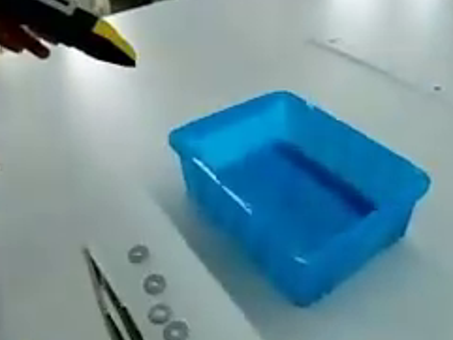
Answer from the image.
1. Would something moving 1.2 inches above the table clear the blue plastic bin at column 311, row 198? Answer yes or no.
No
